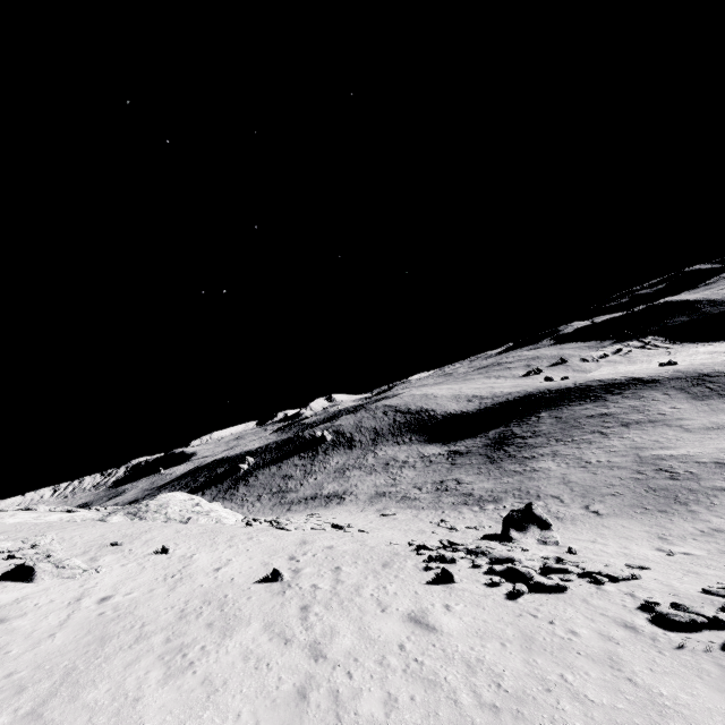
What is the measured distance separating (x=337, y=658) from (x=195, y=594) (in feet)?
23.3

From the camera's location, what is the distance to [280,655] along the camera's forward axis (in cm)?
952

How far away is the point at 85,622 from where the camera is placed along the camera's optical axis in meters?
11.6

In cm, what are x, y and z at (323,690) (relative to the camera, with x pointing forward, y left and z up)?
(818, 88, -740)

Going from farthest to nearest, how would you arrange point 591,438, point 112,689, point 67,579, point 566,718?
point 591,438 > point 67,579 > point 112,689 > point 566,718

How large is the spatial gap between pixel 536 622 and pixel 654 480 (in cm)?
2540

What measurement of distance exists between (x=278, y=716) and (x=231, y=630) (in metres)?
4.05

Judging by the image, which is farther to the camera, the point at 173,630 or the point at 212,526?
the point at 212,526

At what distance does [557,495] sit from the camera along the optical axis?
3156cm

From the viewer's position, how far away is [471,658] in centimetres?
892

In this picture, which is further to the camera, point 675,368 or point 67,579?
point 675,368

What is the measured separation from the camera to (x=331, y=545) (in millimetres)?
20344

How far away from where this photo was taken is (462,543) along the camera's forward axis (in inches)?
767

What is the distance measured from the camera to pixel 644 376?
65.6m

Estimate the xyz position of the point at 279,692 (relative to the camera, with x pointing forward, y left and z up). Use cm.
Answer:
(817, 188, -744)

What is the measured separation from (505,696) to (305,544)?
14.7 metres

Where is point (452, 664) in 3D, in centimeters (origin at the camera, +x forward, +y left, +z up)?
(877, -218, -731)

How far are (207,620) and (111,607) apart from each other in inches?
155

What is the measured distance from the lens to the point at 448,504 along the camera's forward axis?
128 ft

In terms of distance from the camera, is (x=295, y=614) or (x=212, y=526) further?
(x=212, y=526)

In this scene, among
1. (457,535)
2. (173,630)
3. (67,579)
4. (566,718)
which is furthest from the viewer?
(457,535)

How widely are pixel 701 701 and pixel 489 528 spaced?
21423 mm

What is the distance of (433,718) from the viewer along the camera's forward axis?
722cm
